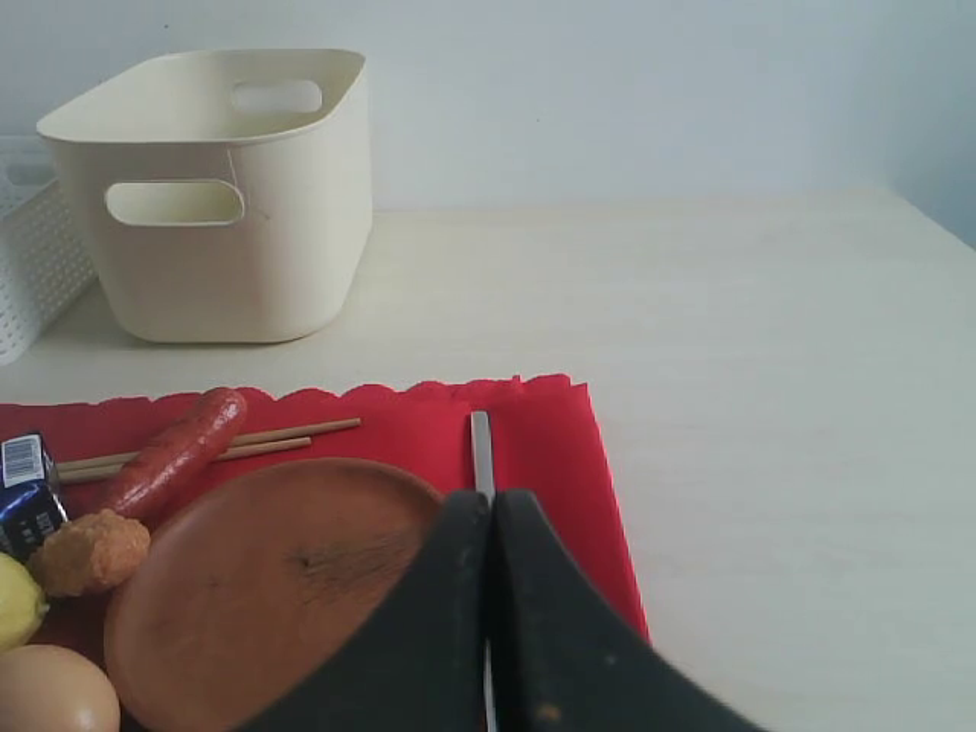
tip-to-plate at [269, 571] offset (cm; use signs: + is right and down and forward) = -9.4, 14.0, 17.6
the egg at [52, 690] lateral position vs fingertips (cm; positive means right) = -13.5
gripper advance needed to reach the black barcode at [22, 453] (cm) = 20.1
in-plane offset from the gripper's centerline to the white basket at [215, 166] (cm; use signs: + is right and down) = -14.7, -1.5
